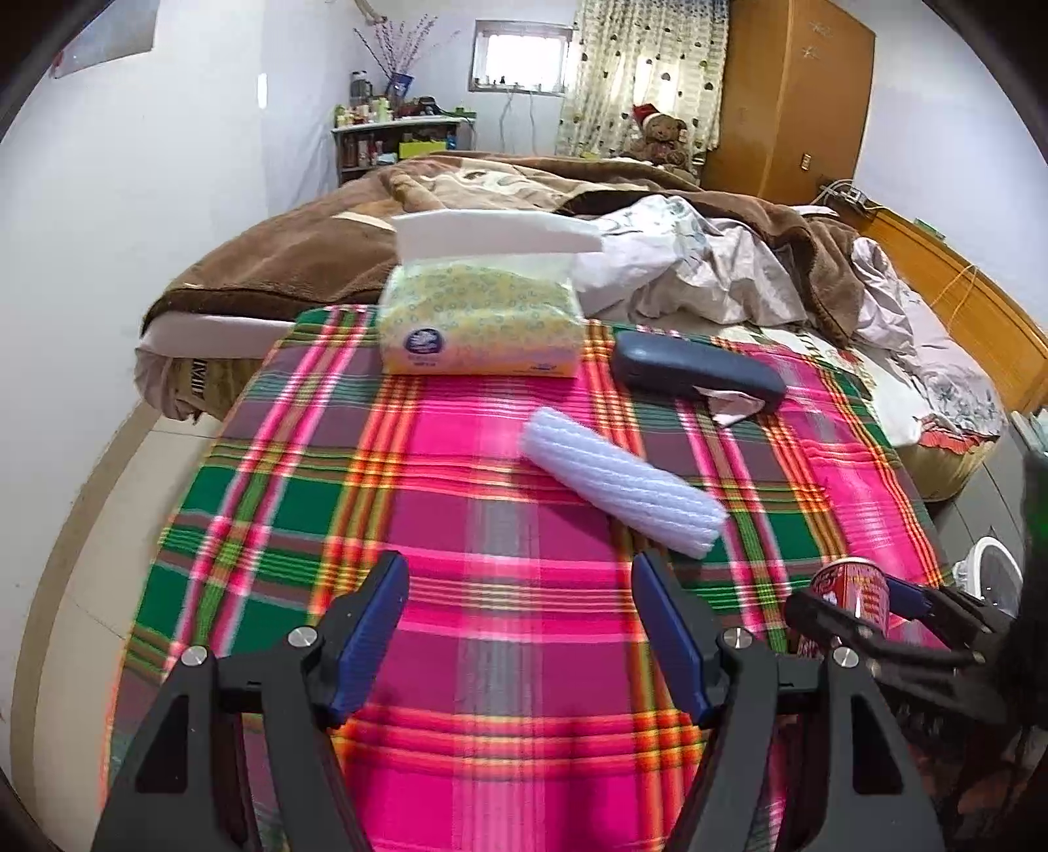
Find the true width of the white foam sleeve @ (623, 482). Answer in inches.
1.3 in
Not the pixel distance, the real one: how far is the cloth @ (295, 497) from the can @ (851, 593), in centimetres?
They're about 28.6 cm apart.
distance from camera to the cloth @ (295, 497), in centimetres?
Looks like 19.5 cm.
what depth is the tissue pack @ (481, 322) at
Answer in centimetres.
The depth is 24.5 cm.
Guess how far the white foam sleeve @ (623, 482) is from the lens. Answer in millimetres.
I'd estimate 192 mm.
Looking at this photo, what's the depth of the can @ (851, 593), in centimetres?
Looks like 13.2 cm.
